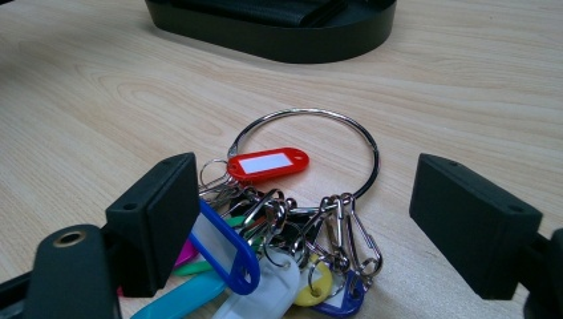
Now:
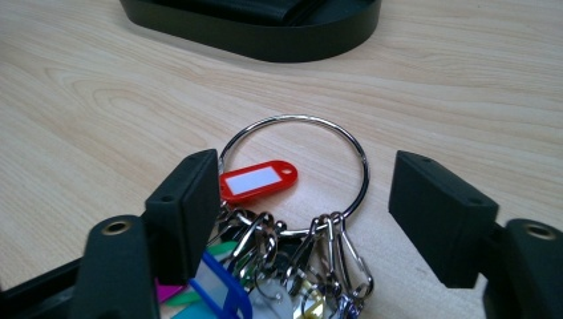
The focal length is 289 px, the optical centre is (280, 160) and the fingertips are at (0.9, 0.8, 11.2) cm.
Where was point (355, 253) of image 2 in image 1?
[363, 231]
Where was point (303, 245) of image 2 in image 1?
[311, 221]
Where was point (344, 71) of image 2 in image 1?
[357, 72]
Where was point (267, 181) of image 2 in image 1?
[279, 164]
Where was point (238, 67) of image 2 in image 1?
[255, 66]
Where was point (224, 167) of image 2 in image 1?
[238, 150]
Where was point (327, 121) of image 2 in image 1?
[339, 115]
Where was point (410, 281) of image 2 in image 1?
[419, 263]
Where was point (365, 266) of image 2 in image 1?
[374, 244]
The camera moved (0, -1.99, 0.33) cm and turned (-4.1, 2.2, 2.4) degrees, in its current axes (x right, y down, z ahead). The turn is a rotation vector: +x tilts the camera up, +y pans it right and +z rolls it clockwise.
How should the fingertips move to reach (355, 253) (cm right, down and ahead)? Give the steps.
Same point in image 1: (363, 231)
Lens distortion: small
With the camera's turn undone = (363, 231) rotated by (4.1, -2.2, -2.4) degrees = (352, 206)
Shift in y = 206 - 253 = -47 px
Pixels from centre = 206 - 160 = 46 px
Depth = (focal length × move down - pixels from centre × move ahead) / shift = (289 × (-1.99) - 46 × 0.33) / (-47) = (-575.11 - 15.18) / (-47) = -590.29 / (-47) = 12.6 cm
Right of the camera = (x - centre x) × depth / focal length = (355 - 280) × 12.6 / 289 = 3.3 cm
Down from the camera = (y - centre y) × depth / focal length = (253 - 160) × 12.6 / 289 = 4.1 cm
From the fingertips = (right, down, depth) - fingertips = (3.3, 4.1, 12.6) - (0.9, 0.8, 11.2) = (2.4, 3.3, 1.4) cm
Would closing now pinch that exact spot? no
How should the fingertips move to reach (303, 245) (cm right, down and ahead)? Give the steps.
Same point in image 1: (311, 221)
Lens distortion: small
With the camera's turn undone = (311, 221) rotated by (4.1, -2.2, -2.4) degrees = (302, 198)
Shift in y = 198 - 245 = -47 px
Pixels from centre = 198 - 160 = 38 px
Depth = (focal length × move down - pixels from centre × move ahead) / shift = (289 × (-1.99) - 38 × 0.33) / (-47) = (-575.11 - 12.54) / (-47) = -587.65 / (-47) = 12.5 cm
Right of the camera = (x - centre x) × depth / focal length = (303 - 280) × 12.5 / 289 = 1.0 cm
Down from the camera = (y - centre y) × depth / focal length = (245 - 160) × 12.5 / 289 = 3.7 cm
From the fingertips = (right, down, depth) - fingertips = (1.0, 3.7, 12.5) - (0.9, 0.8, 11.2) = (0.1, 2.9, 1.3) cm
Would closing now pinch that exact spot? no
